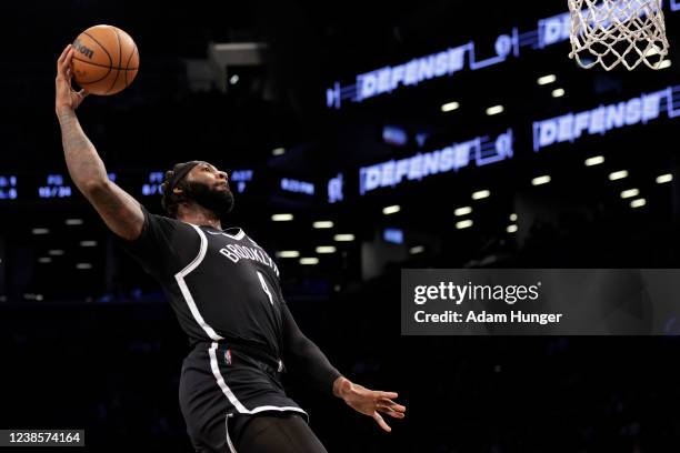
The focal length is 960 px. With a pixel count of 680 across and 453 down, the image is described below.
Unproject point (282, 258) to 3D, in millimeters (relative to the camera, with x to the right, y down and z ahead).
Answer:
(-1707, 945, 28656)

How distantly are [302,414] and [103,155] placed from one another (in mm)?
22493

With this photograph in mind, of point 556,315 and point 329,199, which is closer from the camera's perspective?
point 556,315

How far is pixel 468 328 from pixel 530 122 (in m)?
6.84

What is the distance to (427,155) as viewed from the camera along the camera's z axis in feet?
70.8

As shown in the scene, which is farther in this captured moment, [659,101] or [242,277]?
[659,101]

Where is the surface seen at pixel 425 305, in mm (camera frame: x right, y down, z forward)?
(1231, 1151, 13914)

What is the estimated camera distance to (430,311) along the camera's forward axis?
13.8 meters

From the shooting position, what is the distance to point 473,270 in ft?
48.1

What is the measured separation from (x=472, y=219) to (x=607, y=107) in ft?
24.7

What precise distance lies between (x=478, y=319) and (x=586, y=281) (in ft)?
5.33

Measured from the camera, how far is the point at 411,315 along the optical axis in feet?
45.8

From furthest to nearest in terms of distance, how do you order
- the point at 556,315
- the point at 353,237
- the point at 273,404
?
the point at 353,237
the point at 556,315
the point at 273,404

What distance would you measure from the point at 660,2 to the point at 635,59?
11.6 meters

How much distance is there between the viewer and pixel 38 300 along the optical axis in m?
23.3

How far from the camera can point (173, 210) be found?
4.09m

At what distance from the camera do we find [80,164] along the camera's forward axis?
3398 millimetres

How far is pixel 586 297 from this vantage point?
13.5 metres

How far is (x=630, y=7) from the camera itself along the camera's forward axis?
700cm

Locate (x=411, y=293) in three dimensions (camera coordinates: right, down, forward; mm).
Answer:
(1072, 1005, 14367)

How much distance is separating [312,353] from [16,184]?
2129cm

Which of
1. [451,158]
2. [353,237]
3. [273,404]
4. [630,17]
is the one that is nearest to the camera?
[273,404]

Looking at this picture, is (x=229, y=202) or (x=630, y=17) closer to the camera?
(x=229, y=202)
